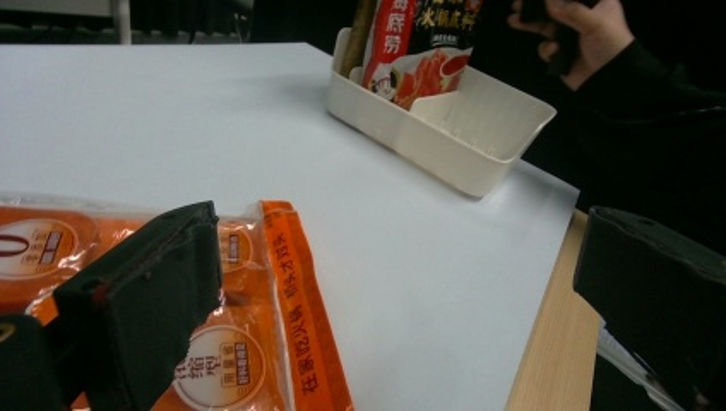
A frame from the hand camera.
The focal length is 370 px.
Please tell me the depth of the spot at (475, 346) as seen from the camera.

23.2 centimetres.

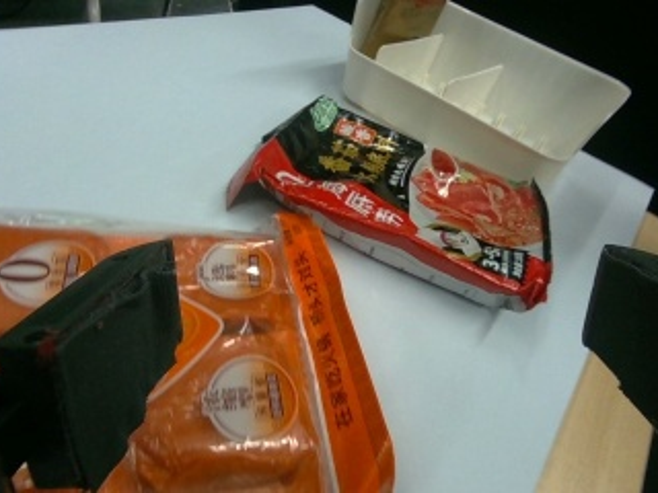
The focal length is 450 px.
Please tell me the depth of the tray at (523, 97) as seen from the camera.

44.9 centimetres.

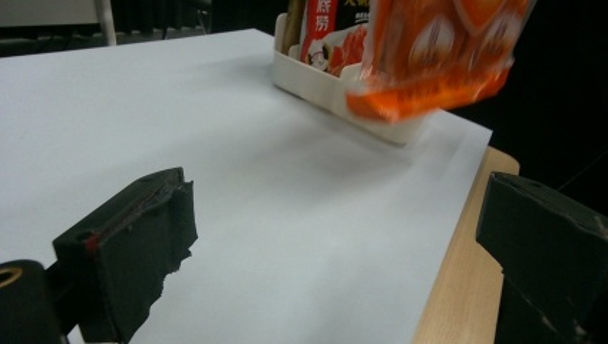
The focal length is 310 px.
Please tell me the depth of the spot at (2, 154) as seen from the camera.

24.1 centimetres.

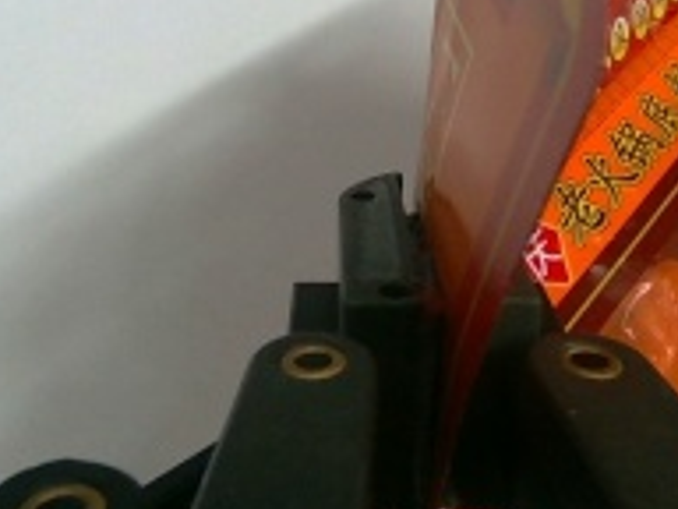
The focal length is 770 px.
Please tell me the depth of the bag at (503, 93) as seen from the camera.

7.5 centimetres.

